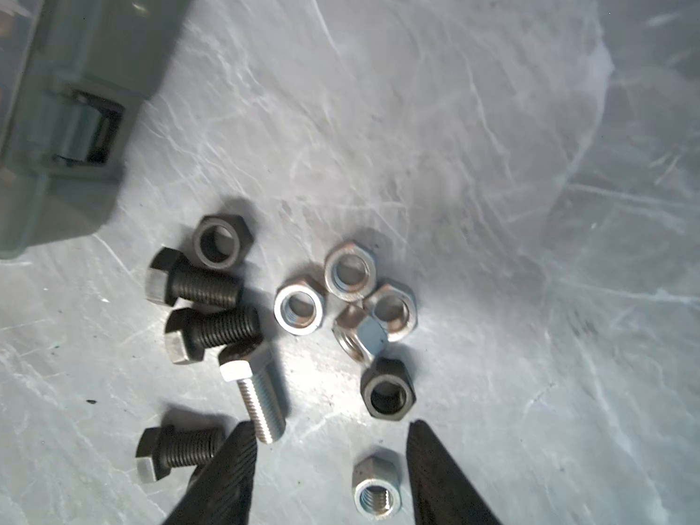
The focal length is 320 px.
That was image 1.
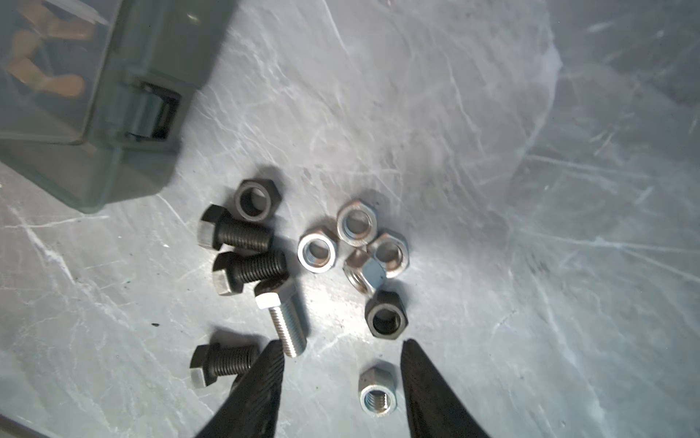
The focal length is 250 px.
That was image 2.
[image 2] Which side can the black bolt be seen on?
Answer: Left
